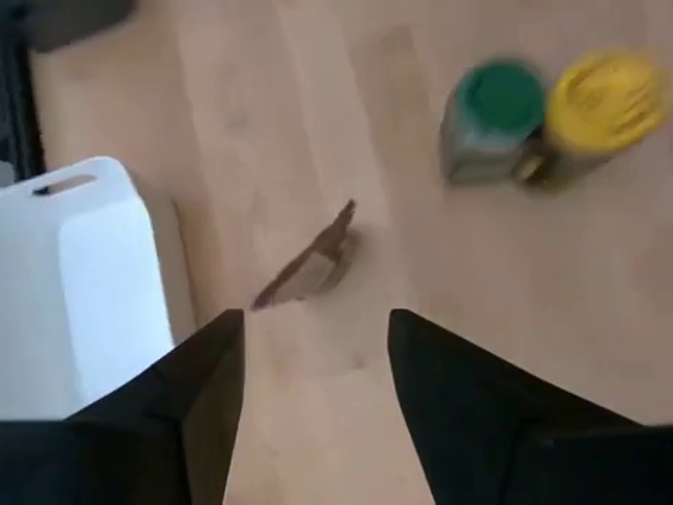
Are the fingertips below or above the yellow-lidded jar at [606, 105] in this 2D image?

below

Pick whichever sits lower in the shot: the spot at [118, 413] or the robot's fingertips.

the spot at [118, 413]

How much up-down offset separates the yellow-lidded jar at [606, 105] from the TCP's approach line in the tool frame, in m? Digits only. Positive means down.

-0.050

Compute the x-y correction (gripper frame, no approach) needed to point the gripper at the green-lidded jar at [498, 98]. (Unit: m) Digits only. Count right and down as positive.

(+0.104, -0.053)

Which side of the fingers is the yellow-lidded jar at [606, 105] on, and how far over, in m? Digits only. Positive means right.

+0.150

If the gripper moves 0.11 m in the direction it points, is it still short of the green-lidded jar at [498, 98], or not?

yes

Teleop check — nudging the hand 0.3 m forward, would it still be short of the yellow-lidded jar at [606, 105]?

no

